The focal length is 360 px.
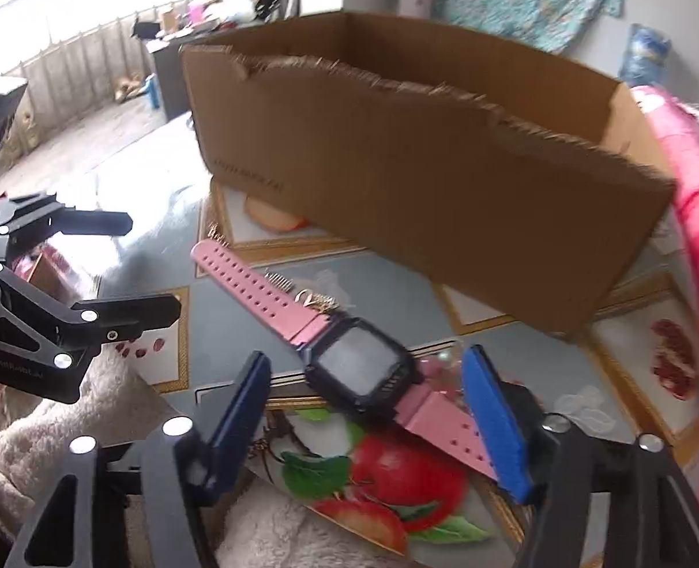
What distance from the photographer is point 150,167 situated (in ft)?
0.853

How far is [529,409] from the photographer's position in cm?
7.7

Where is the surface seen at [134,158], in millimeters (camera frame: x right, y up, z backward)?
(-204, 115, -274)

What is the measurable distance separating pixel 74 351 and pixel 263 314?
8.4 cm

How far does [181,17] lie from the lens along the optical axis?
4.107 ft

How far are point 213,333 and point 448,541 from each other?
5.34 inches

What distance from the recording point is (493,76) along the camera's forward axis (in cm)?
27.3

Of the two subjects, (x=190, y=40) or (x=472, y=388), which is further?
(x=190, y=40)

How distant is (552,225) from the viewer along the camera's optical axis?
125 millimetres

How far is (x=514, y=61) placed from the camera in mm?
251

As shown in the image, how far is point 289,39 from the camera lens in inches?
8.93

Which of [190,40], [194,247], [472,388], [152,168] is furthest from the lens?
[190,40]

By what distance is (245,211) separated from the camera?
0.716ft

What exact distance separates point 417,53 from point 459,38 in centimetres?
4.8

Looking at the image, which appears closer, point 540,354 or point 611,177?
point 611,177

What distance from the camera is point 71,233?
0.488 ft

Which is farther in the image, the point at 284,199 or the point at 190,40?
the point at 190,40

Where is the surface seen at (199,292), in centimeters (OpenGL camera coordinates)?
(-7.9, -0.5, -17.6)

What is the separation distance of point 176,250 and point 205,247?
25 mm

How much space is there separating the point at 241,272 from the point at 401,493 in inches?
4.86

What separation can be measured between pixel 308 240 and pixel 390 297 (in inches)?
2.37

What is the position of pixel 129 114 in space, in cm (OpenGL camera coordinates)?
(-127.5, 94.7, -157.4)

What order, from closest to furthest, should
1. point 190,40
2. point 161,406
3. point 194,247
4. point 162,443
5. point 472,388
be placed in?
point 162,443, point 472,388, point 161,406, point 194,247, point 190,40
